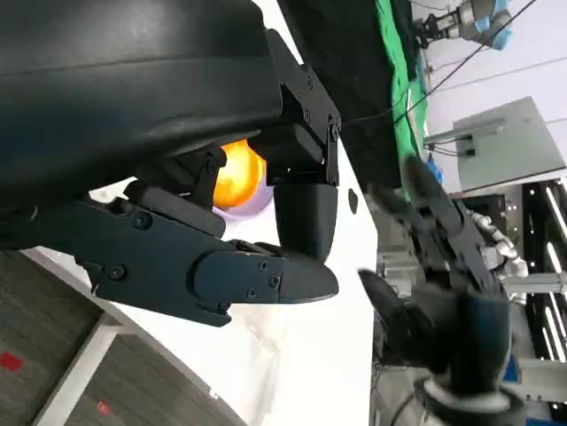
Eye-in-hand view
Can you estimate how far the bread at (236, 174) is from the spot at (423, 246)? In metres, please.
Approx. 0.174 m
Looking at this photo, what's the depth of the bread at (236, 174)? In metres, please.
Approx. 0.324 m
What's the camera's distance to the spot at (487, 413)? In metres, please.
Approx. 0.217 m
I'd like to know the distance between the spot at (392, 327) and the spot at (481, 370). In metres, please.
Approx. 0.058 m
